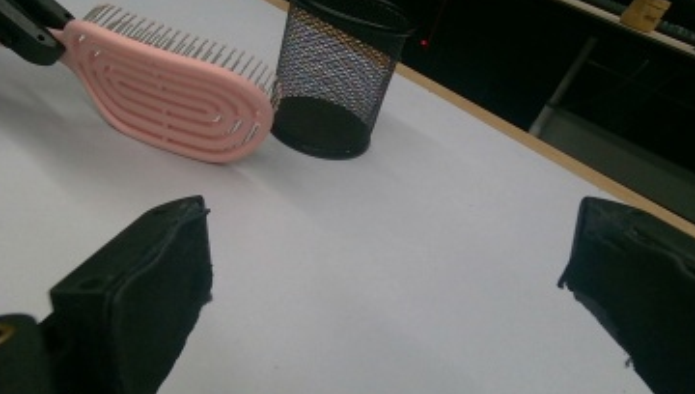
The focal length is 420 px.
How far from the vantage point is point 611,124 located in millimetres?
1539

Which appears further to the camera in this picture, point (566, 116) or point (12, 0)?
point (566, 116)

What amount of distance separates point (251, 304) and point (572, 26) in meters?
1.064

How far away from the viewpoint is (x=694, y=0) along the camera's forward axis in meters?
1.238

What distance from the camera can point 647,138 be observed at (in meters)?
1.487

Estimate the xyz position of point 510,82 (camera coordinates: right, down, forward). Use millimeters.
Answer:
(660, -465, 1674)

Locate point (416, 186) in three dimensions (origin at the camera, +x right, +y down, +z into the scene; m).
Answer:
(0.050, -0.008, 0.308)

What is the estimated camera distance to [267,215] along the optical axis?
23.8 centimetres

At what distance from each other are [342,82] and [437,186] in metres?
0.108

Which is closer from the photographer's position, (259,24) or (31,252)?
(31,252)

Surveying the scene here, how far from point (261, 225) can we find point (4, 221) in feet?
0.373

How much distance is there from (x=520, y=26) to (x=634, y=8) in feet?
1.927

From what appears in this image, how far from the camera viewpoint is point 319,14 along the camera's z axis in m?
0.246

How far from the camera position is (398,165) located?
1.062 feet

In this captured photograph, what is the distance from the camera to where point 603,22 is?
3.050 feet

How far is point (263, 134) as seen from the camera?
241mm

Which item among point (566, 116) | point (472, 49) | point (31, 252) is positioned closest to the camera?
point (31, 252)
